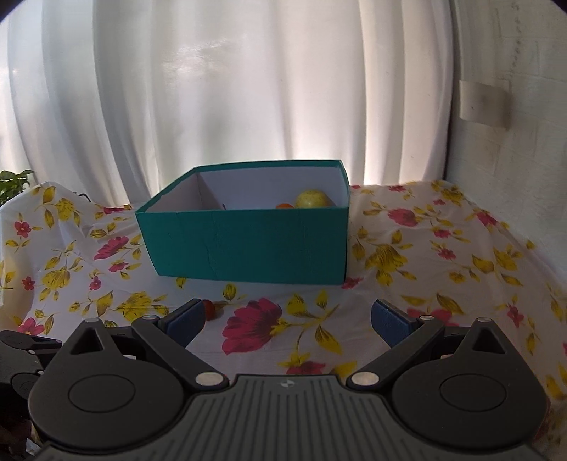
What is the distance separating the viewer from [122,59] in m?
0.395

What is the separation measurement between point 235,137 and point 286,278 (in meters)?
0.363

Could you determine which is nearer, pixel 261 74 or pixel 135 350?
pixel 135 350

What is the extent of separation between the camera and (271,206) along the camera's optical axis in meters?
0.514

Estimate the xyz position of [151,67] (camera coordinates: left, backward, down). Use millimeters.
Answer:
(287, -419, -361)

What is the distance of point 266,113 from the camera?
519 mm

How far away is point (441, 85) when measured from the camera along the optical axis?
0.467 m

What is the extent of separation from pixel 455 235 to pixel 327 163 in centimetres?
27.0

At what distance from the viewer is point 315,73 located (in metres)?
0.467

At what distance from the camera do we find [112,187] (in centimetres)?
61.4

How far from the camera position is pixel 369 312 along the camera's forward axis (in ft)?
0.947

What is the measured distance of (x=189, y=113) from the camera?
0.499 metres

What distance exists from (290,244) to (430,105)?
1.702 feet

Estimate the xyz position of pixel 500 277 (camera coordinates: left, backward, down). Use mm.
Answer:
(-325, -301, 59)

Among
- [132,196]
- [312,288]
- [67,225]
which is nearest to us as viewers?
[312,288]

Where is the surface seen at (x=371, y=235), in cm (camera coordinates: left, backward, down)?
(-14.2, -42.9, -0.5)

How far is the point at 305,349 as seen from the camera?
255 millimetres

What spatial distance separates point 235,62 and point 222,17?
4.36 inches

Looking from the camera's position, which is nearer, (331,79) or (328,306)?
(328,306)

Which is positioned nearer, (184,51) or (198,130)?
(184,51)

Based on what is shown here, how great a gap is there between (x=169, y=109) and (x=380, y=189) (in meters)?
0.517

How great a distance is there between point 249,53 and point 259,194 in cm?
29.9

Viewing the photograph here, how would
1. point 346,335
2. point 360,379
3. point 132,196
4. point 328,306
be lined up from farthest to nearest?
point 132,196
point 328,306
point 346,335
point 360,379
